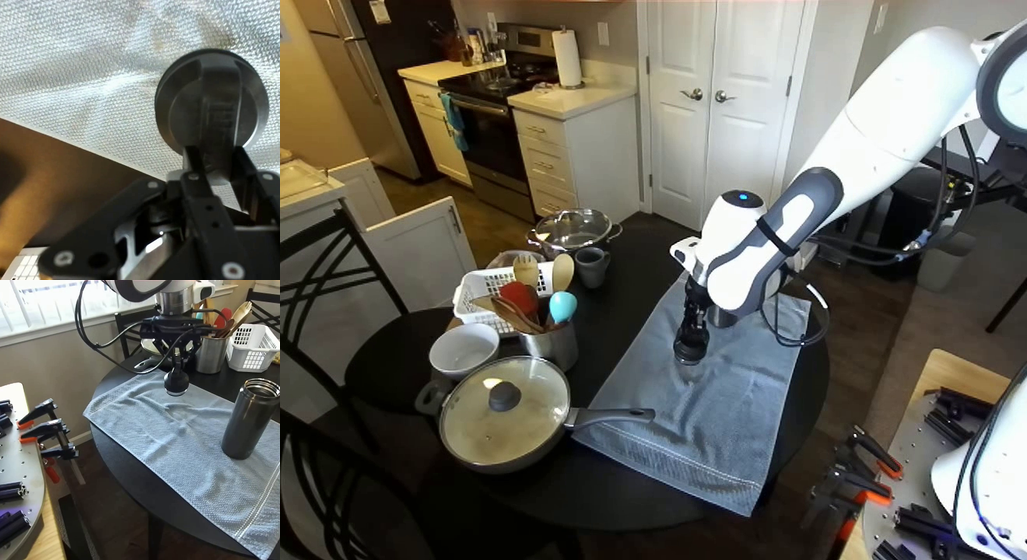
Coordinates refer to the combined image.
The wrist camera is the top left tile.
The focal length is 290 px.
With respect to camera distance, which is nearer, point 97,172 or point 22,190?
point 97,172

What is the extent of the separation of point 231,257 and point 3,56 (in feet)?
1.084

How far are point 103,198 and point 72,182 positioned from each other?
2.04 inches

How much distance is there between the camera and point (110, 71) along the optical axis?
310 mm

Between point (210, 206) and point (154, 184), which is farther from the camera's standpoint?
point (154, 184)

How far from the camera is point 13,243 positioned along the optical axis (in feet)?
1.731

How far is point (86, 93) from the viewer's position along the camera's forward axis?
13.17 inches

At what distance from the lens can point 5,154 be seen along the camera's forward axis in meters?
0.411

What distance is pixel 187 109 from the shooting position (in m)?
0.163

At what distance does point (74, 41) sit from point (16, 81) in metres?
0.090

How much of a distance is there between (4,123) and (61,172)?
3.84 inches

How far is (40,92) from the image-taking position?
0.339 meters

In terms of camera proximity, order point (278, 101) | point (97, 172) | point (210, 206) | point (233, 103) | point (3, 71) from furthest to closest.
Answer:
point (97, 172) > point (3, 71) > point (278, 101) > point (233, 103) > point (210, 206)

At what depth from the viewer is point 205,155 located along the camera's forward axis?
0.158m

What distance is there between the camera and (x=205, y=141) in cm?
15.4

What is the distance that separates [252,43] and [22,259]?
498 mm

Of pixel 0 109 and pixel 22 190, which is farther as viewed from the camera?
pixel 22 190

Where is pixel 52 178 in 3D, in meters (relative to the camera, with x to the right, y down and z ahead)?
(-0.124, 0.055, 0.424)

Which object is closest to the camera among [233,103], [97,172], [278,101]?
[233,103]

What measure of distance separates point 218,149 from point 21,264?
18.70 inches

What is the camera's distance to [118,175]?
40.6 centimetres

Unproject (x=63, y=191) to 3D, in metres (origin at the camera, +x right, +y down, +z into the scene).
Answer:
(-0.113, 0.077, 0.438)

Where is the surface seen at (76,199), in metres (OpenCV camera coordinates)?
(-0.096, 0.090, 0.444)
